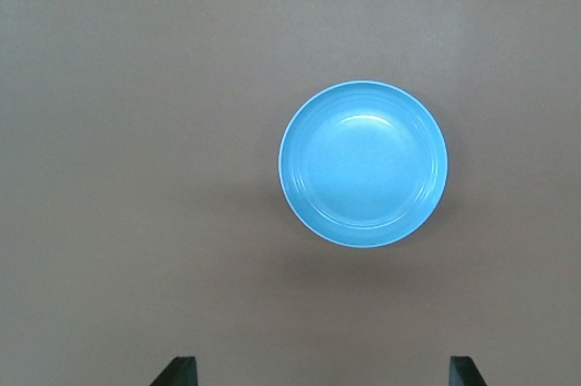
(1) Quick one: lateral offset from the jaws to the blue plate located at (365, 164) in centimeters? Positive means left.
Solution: -2.6
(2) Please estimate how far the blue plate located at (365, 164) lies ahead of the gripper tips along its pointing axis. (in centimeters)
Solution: 36.2
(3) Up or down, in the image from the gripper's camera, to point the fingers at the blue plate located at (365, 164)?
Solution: up
